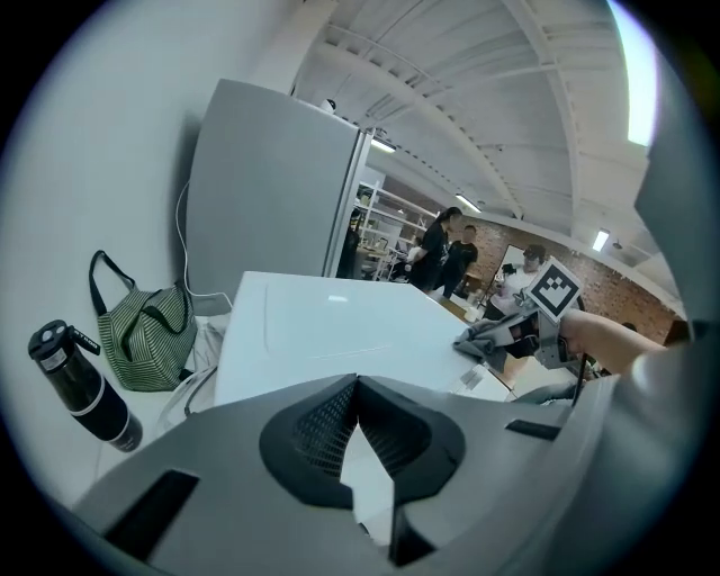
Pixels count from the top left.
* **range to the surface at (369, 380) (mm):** 92
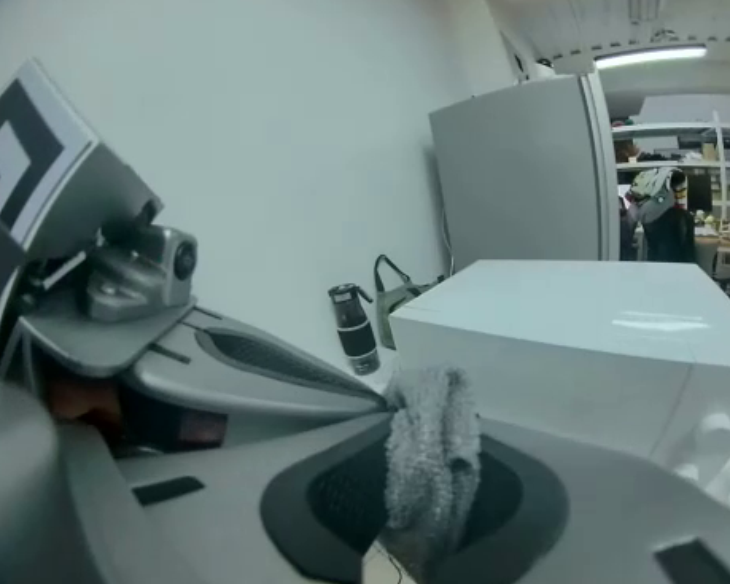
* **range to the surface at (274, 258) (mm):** 585
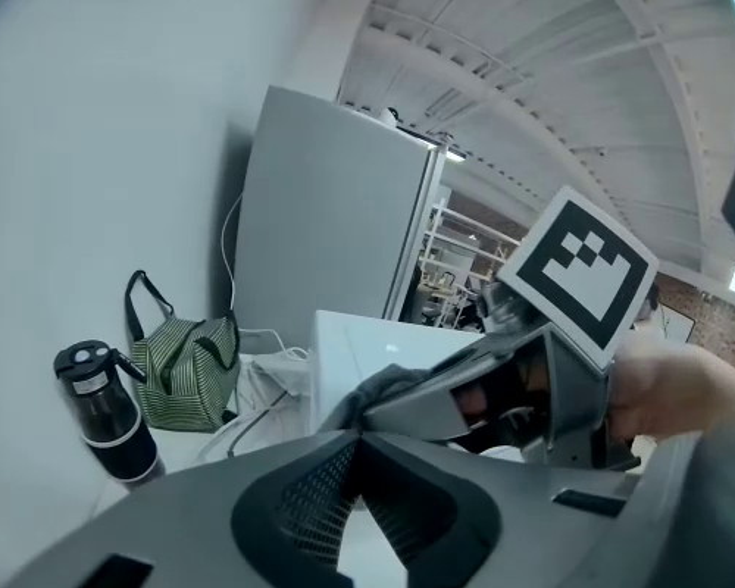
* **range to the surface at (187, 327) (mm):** 310
